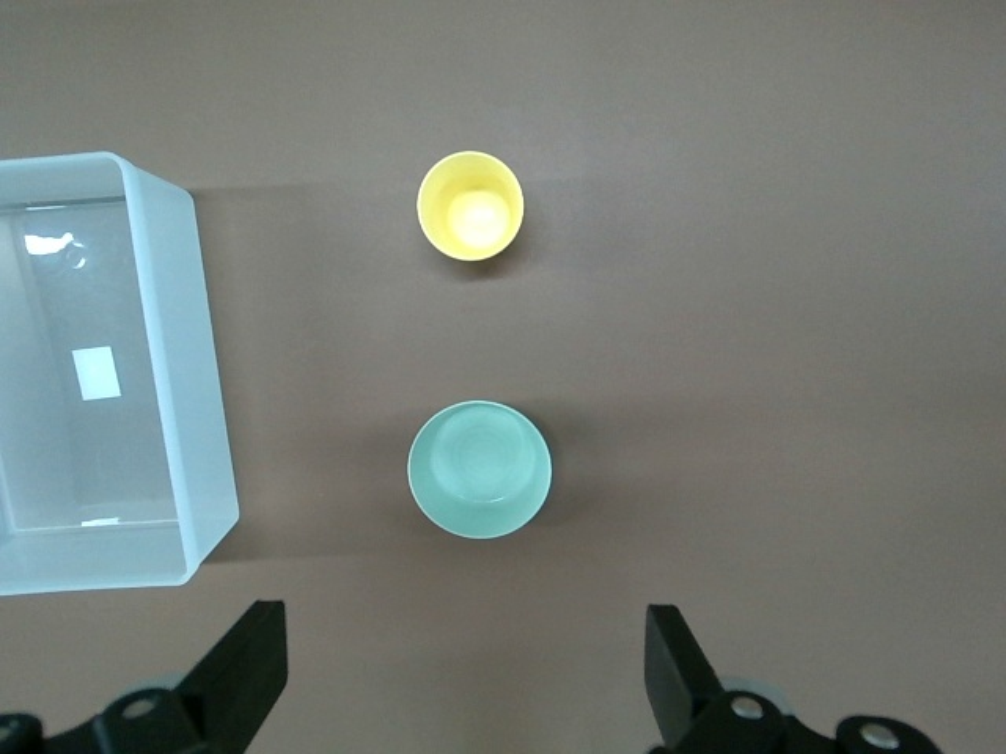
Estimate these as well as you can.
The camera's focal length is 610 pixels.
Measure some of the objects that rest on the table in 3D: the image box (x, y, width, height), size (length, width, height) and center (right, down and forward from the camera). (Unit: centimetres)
yellow cup: [417, 151, 106, 110], [7.9, 7.4, 6.0], [-2.5, -13.4, 48.8] cm
turquoise bowl: [407, 401, 145, 138], [11.9, 11.0, 3.5], [-2.0, 7.9, 53.2] cm

